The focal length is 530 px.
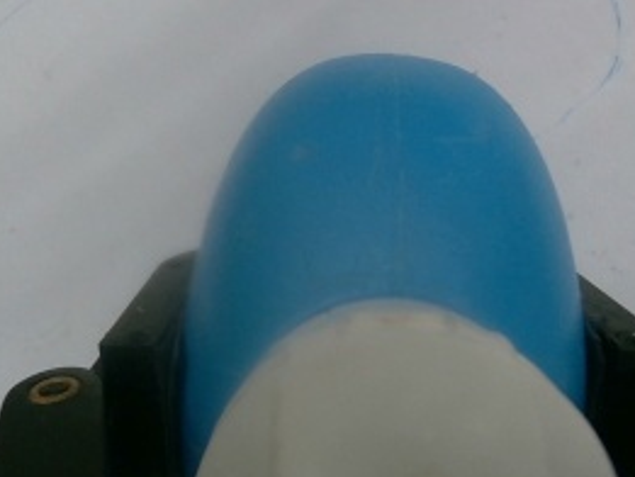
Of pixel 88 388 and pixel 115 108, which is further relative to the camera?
pixel 115 108

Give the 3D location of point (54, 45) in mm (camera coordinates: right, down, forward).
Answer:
(-114, -84, 228)

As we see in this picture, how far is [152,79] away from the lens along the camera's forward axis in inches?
8.91

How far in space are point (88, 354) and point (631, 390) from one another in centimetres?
21.6

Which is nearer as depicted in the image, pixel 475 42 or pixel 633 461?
pixel 633 461

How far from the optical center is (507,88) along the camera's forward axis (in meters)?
0.220

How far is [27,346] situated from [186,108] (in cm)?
12.8

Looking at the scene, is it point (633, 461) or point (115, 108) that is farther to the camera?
point (115, 108)

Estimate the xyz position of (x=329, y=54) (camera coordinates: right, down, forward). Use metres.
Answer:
(0.005, -0.077, 0.223)

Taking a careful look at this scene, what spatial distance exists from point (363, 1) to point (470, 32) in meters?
0.046

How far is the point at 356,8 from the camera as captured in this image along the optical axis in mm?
222

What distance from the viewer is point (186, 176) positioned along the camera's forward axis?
0.227 m

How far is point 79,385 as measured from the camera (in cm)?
7.0

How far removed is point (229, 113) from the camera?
22.5 centimetres

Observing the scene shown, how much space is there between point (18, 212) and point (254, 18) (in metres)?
0.134

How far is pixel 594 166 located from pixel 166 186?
0.180m

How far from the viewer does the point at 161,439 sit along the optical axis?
2.89 inches

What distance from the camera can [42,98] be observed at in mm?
229

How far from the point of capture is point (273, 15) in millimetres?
223

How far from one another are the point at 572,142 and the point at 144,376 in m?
0.204

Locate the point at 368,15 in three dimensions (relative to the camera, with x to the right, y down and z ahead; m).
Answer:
(0.021, -0.092, 0.222)
